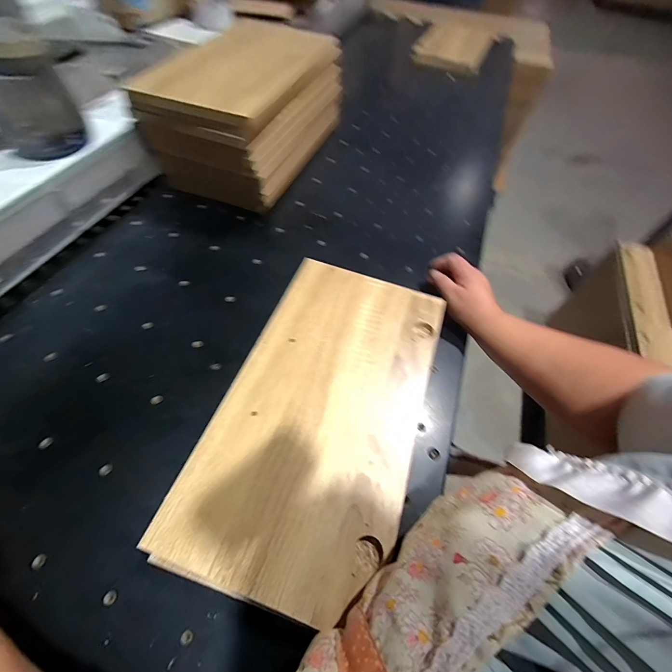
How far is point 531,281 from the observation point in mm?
1807

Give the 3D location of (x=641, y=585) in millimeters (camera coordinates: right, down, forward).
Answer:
(138, 113, 149)

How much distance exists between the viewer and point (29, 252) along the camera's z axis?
0.43 meters

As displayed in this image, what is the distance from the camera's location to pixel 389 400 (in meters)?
0.36

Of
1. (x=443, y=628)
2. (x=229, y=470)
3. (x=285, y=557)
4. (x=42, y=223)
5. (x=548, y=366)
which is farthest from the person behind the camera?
(x=42, y=223)

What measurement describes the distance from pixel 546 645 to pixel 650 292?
1.15 metres

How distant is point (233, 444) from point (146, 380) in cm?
15.9

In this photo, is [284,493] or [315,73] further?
[315,73]

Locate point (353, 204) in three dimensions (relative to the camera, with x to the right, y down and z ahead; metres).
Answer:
(0.032, -0.247, 0.620)

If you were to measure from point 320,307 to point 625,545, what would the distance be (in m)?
0.33

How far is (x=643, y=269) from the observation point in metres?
0.99

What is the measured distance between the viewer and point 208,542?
27.3 cm

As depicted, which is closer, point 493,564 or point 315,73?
point 493,564

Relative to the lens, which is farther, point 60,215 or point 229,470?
point 60,215

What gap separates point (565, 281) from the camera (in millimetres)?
1741

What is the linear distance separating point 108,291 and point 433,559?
1.654 feet

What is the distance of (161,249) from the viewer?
51.9cm

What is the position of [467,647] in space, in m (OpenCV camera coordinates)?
(0.064, 0.152, 0.160)

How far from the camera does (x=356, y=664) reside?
18.8 cm

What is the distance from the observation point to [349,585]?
0.27 meters

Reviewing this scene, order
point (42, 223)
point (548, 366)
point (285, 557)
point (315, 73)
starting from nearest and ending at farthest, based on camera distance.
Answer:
point (285, 557) < point (548, 366) < point (42, 223) < point (315, 73)

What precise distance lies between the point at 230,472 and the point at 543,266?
1.97 m

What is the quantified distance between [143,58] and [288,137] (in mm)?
376
